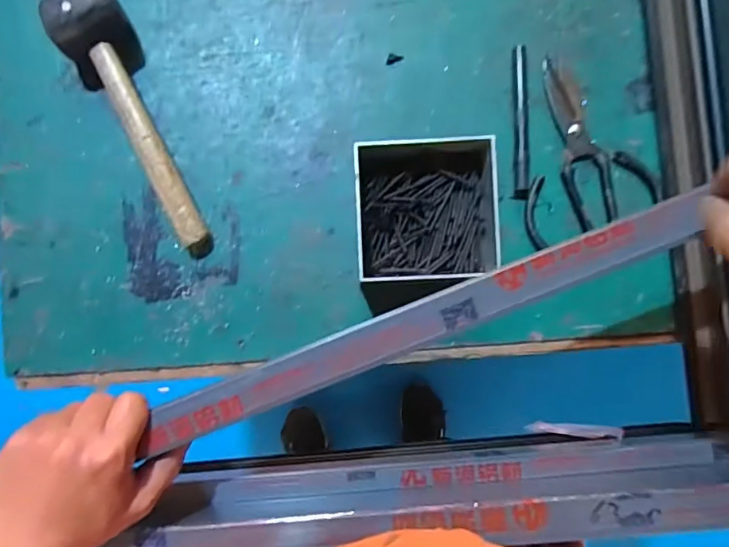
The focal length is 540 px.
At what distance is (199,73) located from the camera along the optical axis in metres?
0.541

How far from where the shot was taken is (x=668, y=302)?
1.703 ft

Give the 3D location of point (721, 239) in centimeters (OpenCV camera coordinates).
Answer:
(20.3, -1.9, 32.3)

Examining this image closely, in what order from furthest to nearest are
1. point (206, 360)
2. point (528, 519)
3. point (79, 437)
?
point (206, 360)
point (528, 519)
point (79, 437)

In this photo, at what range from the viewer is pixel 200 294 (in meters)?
0.517

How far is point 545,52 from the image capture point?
540 millimetres

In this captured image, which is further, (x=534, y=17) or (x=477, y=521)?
(x=534, y=17)

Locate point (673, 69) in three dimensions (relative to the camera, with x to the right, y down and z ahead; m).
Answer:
(0.286, -0.187, 0.534)

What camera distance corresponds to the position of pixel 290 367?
373mm

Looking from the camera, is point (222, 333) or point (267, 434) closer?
point (222, 333)

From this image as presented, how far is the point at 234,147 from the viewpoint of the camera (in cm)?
53.2

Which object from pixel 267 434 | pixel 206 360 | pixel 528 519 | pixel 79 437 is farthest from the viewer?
pixel 267 434

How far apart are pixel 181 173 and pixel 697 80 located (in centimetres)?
48.0

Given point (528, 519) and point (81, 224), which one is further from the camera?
point (81, 224)

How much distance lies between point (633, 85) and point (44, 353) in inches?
24.53

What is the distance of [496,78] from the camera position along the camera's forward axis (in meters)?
0.538

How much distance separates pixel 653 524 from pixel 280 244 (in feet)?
1.250

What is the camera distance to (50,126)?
1.759 ft

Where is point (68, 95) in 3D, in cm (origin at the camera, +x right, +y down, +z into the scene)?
(-30.0, -17.9, 54.1)

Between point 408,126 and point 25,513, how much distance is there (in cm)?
44.8

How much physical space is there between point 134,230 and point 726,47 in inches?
21.42

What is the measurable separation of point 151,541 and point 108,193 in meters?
0.332

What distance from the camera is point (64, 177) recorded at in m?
0.529
